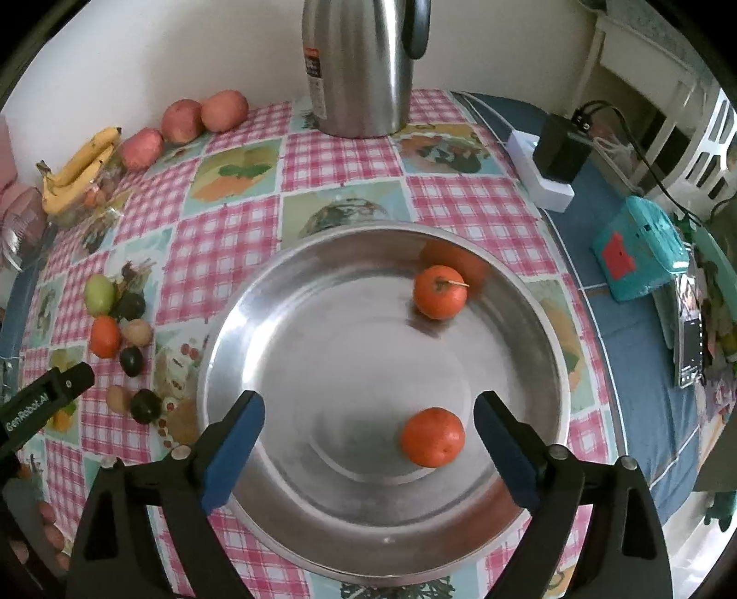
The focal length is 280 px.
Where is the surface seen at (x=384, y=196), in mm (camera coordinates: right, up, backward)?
(16, 110, -241)

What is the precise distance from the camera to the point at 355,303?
20.0 centimetres

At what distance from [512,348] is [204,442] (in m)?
0.18

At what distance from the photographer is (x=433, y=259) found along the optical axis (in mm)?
195

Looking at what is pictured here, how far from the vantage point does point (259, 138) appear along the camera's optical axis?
292 mm

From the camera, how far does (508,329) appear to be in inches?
7.03

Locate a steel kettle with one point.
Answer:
[359, 65]

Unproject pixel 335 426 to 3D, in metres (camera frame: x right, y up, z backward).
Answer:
(-0.021, -0.070, -0.170)

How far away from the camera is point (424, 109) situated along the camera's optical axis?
0.31 meters

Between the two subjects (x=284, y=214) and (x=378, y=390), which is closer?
(x=378, y=390)

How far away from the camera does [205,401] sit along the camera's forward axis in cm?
14.5

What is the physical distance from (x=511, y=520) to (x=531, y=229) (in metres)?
0.24

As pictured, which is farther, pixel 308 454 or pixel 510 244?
pixel 510 244

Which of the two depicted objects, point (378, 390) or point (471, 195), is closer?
point (378, 390)

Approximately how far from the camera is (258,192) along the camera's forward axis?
0.818 ft

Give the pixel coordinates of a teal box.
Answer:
(640, 249)

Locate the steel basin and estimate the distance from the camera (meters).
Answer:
(323, 359), 0.186 meters

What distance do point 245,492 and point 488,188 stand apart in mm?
323

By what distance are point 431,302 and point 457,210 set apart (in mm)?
113

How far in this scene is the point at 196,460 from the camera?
63 millimetres
